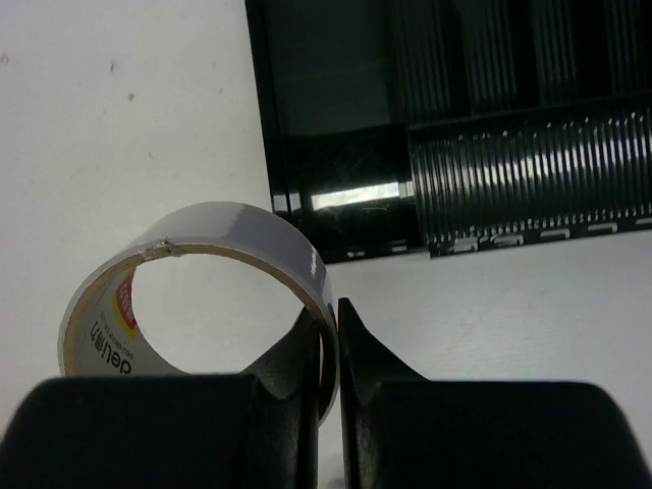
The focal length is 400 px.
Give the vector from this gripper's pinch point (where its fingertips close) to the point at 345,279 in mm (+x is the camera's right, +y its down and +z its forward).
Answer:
(10, 3, 144)

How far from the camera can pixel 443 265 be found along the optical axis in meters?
0.29

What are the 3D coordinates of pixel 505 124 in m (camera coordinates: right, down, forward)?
(0.104, -0.076, 0.241)

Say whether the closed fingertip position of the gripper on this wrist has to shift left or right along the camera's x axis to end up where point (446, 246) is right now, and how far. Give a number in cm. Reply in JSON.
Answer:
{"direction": "right", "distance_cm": 6.9}

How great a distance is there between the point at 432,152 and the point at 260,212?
0.14m

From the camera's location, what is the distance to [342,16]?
0.918 ft

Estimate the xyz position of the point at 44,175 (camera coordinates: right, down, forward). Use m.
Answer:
(-0.227, -0.059, 0.309)

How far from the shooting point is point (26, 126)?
0.31 meters

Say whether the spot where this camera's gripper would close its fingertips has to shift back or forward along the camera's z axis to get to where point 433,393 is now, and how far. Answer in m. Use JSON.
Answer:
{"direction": "back", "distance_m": 0.116}

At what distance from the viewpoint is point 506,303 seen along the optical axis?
0.28 metres

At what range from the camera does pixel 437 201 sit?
0.787ft

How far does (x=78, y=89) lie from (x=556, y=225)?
350 mm

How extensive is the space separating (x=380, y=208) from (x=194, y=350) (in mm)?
179

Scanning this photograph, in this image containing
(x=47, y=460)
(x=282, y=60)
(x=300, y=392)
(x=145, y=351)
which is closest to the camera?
(x=47, y=460)

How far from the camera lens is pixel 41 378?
1.056 ft

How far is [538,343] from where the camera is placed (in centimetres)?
28.3

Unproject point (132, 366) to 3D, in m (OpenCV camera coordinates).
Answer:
(-0.072, 0.041, 0.142)

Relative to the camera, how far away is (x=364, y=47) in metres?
0.28

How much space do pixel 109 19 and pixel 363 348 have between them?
13.04 inches

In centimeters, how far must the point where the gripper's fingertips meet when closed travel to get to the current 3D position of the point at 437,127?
14.4

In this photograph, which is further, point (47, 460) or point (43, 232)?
point (43, 232)

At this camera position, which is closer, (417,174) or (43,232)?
(417,174)

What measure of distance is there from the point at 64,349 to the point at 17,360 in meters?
0.28

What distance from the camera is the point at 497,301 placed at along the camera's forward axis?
0.28 m

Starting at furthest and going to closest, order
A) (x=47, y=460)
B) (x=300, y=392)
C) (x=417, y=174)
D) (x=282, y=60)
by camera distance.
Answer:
(x=282, y=60)
(x=417, y=174)
(x=300, y=392)
(x=47, y=460)

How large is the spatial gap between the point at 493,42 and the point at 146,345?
0.901 ft
